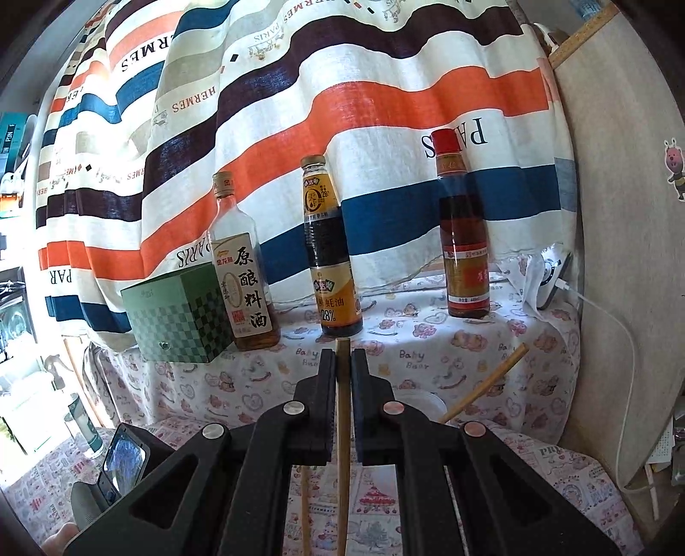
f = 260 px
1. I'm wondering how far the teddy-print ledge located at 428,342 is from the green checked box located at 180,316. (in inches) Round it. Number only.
13
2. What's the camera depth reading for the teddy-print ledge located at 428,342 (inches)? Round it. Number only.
12
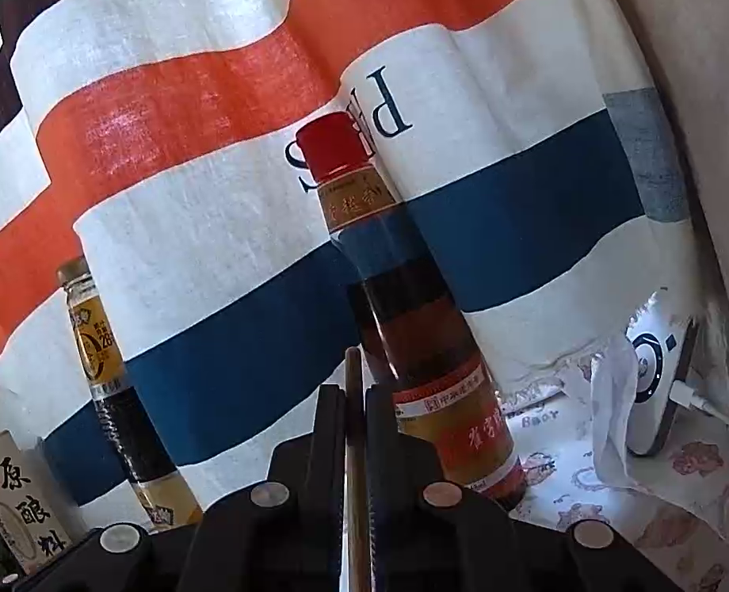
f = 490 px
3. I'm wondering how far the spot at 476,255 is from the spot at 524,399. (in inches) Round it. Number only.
6
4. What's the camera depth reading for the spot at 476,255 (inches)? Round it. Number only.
9
